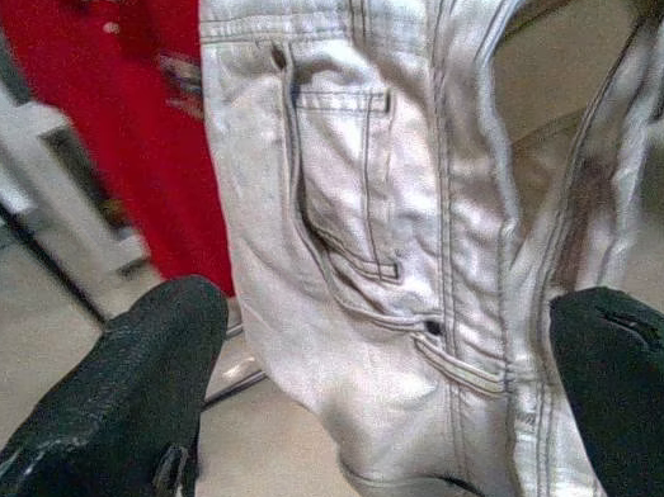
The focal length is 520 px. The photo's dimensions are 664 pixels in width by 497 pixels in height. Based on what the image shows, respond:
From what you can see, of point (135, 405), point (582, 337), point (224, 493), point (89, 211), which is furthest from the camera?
point (89, 211)

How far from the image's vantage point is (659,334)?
0.250 ft

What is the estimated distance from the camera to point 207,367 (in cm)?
9.3

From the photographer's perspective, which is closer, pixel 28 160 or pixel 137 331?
pixel 137 331

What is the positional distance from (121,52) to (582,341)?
0.629 m

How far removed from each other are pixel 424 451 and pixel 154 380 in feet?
0.635

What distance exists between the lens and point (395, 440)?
0.791ft

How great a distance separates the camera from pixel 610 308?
0.085 metres

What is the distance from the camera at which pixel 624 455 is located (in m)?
0.077

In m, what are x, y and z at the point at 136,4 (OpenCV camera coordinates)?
(-0.203, -0.253, 0.549)

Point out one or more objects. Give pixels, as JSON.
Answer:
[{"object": "jeans", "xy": [356, 219]}]

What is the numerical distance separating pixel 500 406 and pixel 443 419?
3.1cm

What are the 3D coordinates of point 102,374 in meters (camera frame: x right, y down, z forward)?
(-0.031, 0.017, 0.068)

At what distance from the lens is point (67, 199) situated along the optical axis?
1021mm

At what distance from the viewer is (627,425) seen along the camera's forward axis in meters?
0.076

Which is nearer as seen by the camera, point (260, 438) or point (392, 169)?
point (392, 169)

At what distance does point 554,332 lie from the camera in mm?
101

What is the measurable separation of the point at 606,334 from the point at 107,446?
7.5 centimetres
